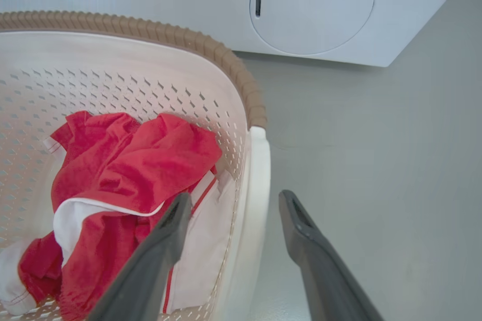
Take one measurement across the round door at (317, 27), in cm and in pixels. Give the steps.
Actual span ≈ 9.3 cm
Edges: (254, 27), (361, 27)
Span in pixels = 361 - 254 = 107 px
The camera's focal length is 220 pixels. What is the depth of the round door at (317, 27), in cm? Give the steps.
Depth = focal length · actual span / span in pixels = 220 · 9.3 / 107 = 19.1 cm
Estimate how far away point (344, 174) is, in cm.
24.7
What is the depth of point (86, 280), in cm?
16.1
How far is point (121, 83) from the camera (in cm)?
18.4
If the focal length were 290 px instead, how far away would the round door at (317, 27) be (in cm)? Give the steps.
Depth = focal length · actual span / span in pixels = 290 · 9.3 / 107 = 25.2 cm
